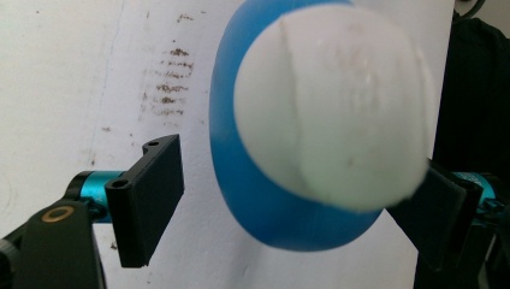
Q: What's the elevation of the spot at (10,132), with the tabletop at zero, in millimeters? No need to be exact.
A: 0 millimetres
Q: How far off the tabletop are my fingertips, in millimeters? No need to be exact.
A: 117 millimetres
